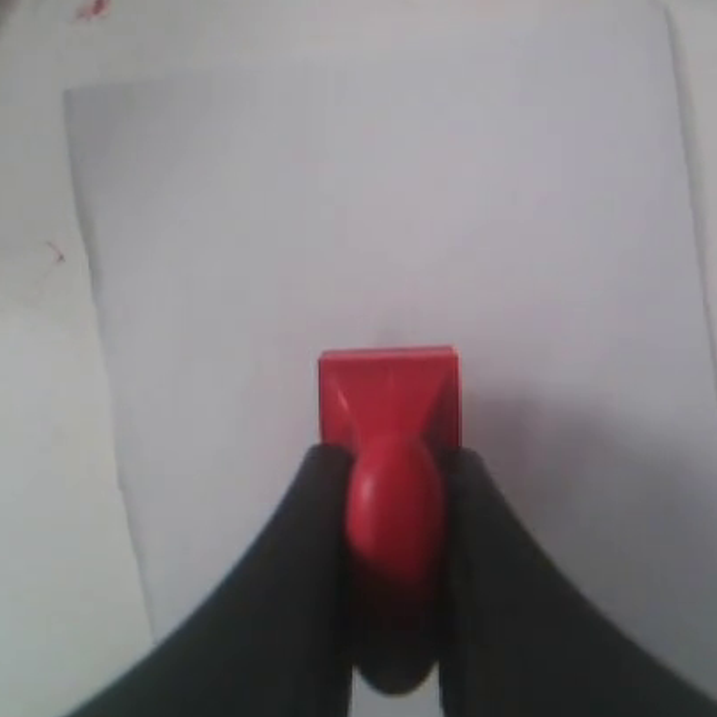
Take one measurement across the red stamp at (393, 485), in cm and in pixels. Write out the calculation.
Physical size ≈ 4.4 cm
Edge pixels: (386, 350), (405, 693)
Apparent size = √((405 - 386)² + (693 - 350)²) = 344 px
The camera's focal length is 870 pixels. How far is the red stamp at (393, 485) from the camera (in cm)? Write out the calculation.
Distance = focal length · physical size / apparent size = 870 · 4.4 / 344 = 11.1 cm
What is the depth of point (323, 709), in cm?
8.2
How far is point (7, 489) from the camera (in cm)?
16.1
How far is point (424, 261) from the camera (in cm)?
16.0
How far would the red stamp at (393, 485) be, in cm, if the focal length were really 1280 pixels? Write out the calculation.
Distance = focal length · physical size / apparent size = 1280 · 4.4 / 344 = 16.4 cm
